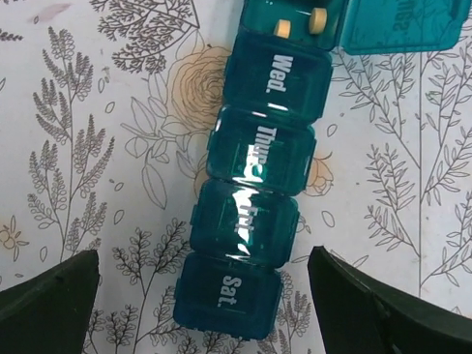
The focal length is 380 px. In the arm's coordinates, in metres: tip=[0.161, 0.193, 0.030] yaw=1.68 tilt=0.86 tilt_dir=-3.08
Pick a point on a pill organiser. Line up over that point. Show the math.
Pill organiser: at (257, 198)
Going straight down, the gripper lands at: (203, 259)
Offset right in the picture ≈ 0.020 m
Offset up in the picture ≈ 0.023 m
Picture right, in the arm's axes = (cos(yaw), sin(yaw)) = (cos(1.68), sin(1.68)) = (-0.109, 0.994)
Picture up, in the arm's axes = (-sin(yaw), cos(yaw)) = (-0.994, -0.109)
Move = offset right · picture right + offset up · picture up = 0.020 · (-0.109, 0.994) + 0.023 · (-0.994, -0.109) = (-0.025, 0.017) m
Target = tip + move = (0.161, 0.193) + (-0.025, 0.017) = (0.136, 0.210) m
Length of the move = √((-0.025)² + 0.017²) = 0.030 m
Already lined up (within 0.02 m)? 0.030 ≥ 0.02, so no
